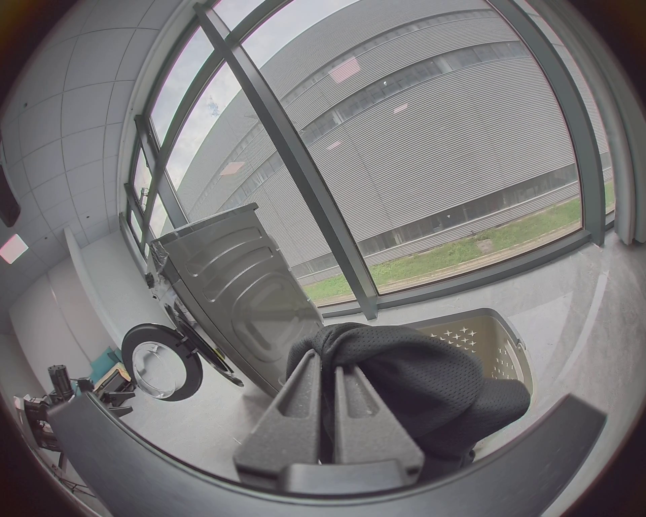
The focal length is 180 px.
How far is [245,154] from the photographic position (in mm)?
974

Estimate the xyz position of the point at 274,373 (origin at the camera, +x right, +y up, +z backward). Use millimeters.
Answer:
(-161, -380, -497)

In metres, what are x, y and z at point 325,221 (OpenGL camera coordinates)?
(0.008, 0.174, -0.829)

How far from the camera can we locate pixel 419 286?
3.059 feet

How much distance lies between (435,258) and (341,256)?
0.52 m

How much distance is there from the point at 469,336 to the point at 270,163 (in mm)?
1185

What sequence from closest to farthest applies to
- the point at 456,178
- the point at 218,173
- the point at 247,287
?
the point at 247,287 → the point at 456,178 → the point at 218,173

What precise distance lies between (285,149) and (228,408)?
147.2cm

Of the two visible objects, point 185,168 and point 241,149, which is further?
point 185,168

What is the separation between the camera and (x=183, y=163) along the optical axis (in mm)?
1233

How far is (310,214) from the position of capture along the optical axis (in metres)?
1.00

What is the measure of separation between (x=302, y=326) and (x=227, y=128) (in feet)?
4.28

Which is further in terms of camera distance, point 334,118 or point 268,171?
point 268,171

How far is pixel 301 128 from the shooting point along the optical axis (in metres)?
0.80

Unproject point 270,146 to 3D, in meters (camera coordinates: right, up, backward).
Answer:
(-0.305, 0.644, -0.885)

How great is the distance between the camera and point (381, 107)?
2.028 feet

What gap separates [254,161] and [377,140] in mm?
735

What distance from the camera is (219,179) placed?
1.15 metres

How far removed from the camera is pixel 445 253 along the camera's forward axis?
2.693 feet

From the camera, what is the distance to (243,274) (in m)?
0.53

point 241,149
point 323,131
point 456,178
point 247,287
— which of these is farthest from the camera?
point 241,149

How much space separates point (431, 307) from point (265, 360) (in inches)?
32.43

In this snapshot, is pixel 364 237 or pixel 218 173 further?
pixel 218 173
